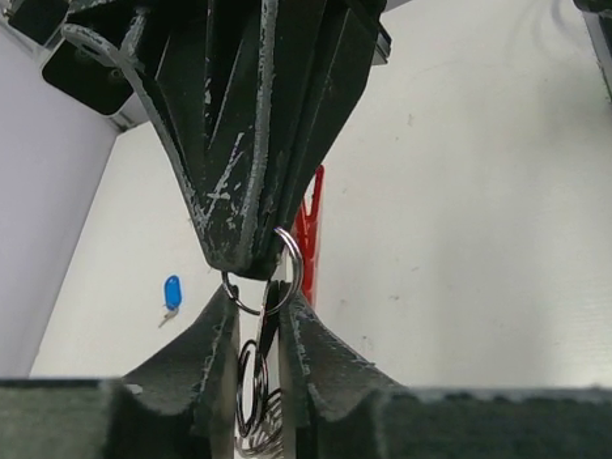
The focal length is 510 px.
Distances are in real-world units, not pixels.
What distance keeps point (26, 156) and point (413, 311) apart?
0.64 meters

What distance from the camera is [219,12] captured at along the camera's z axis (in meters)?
0.14

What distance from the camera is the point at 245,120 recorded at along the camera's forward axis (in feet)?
0.43

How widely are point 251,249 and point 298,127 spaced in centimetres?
3.6

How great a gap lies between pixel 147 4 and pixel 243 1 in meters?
0.04

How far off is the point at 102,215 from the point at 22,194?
12.0 centimetres

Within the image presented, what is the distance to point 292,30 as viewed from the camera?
127 mm

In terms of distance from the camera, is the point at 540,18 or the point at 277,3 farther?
the point at 540,18

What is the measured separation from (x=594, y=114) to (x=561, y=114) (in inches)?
0.95

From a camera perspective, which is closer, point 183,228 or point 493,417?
point 493,417

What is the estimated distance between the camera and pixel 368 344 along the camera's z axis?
430mm

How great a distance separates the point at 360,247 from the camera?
1.597 feet

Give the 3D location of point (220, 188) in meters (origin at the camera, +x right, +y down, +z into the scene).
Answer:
(-0.022, -0.010, 0.129)

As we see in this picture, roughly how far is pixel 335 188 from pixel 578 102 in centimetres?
22.9

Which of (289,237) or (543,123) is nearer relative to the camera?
(289,237)

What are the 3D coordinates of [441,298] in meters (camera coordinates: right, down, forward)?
(0.107, 0.055, 0.420)

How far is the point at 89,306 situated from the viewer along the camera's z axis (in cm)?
66.6

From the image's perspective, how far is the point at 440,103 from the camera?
529 mm

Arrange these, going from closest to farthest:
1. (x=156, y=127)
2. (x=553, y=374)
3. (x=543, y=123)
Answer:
(x=156, y=127) → (x=553, y=374) → (x=543, y=123)

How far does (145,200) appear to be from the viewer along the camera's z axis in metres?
0.73

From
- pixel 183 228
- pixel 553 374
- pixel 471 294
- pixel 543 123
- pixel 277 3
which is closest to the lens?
pixel 277 3

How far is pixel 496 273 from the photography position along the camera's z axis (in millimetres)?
407

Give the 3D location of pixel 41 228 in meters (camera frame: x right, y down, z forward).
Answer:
(-0.405, -0.002, 0.751)
